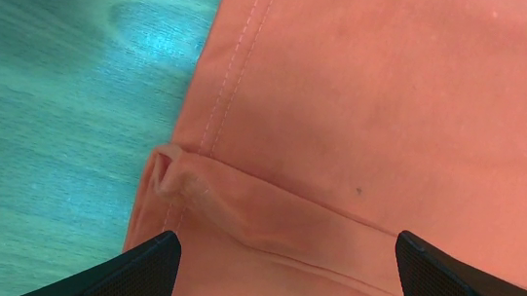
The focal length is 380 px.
Prompt: Straight-line distance, gripper fingertips to the orange cloth located at (380, 95) (cm)?
Response: ~8.2 centimetres

